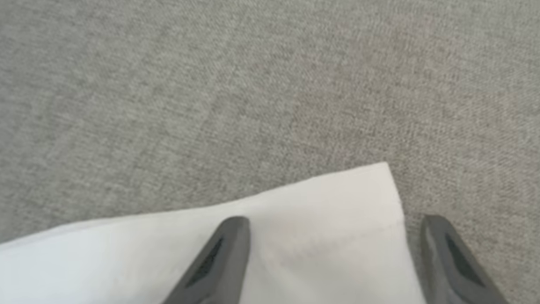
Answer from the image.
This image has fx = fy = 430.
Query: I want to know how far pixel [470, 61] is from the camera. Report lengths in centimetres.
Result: 12.2 cm, roughly.
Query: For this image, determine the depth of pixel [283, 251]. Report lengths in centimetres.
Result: It's about 10.2 cm away.
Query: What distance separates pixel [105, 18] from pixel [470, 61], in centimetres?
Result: Roughly 10.6 cm.
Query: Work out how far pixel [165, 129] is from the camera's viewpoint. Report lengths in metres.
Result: 0.117 m or so.
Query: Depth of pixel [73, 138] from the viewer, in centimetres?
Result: 11.7 cm or so.
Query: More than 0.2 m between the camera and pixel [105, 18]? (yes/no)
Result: no
